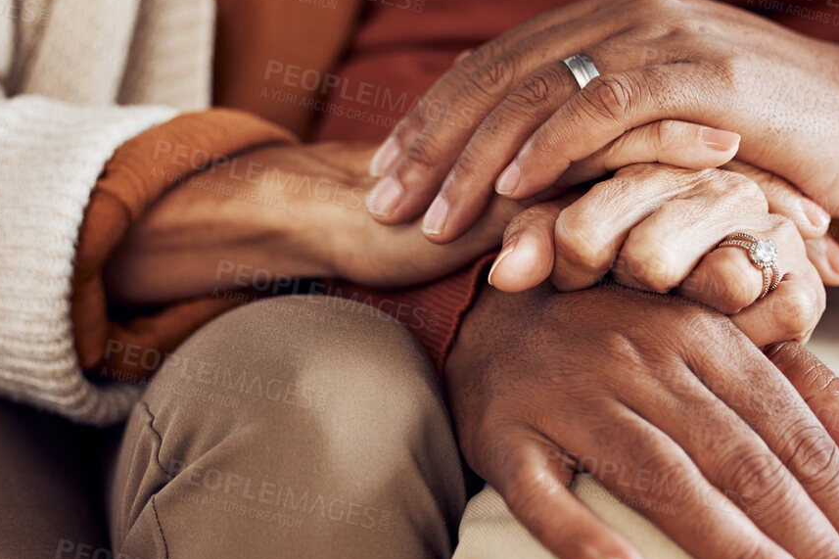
Along the camera's viewing axis, the sweater sleeve cuff seen at x=130, y=205 is 57.2 centimeters out.
